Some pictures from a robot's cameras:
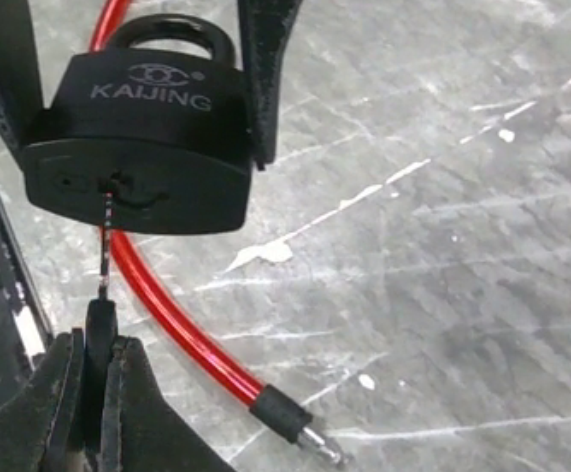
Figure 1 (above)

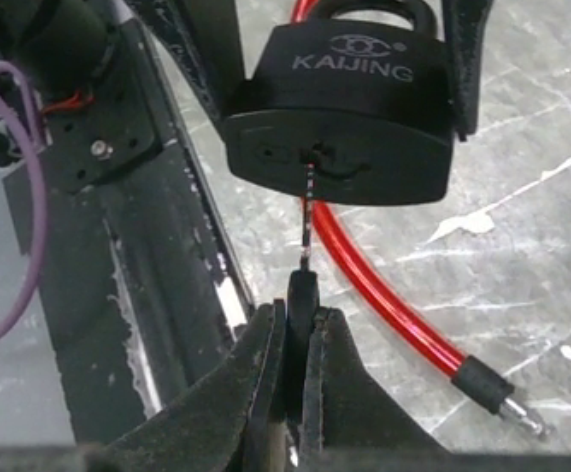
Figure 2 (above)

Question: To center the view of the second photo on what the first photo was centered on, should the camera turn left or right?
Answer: Right

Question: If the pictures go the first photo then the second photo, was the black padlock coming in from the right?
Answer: No

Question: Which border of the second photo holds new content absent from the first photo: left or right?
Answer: Left

